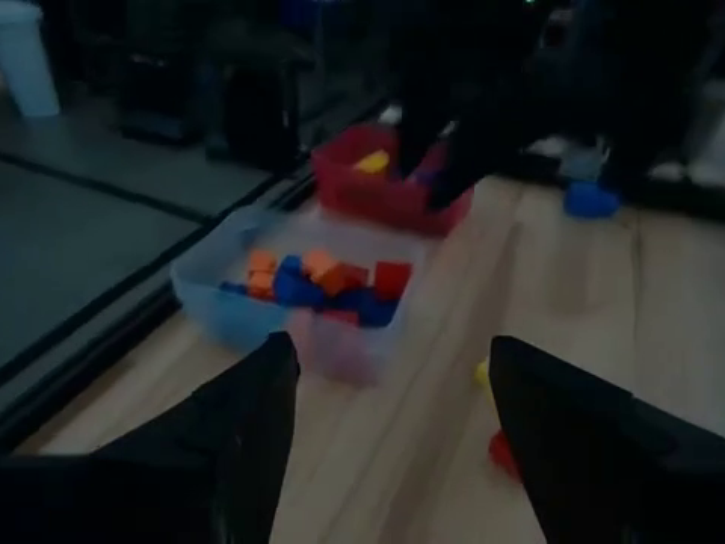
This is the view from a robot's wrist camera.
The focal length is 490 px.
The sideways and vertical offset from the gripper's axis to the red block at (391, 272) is 0.7 in right and 3.2 in down.
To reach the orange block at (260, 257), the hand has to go left.
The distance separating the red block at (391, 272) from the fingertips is 11.9 in.
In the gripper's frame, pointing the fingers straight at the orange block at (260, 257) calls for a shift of 4.0 in left and 3.4 in down.
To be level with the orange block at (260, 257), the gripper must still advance 13.5 in.
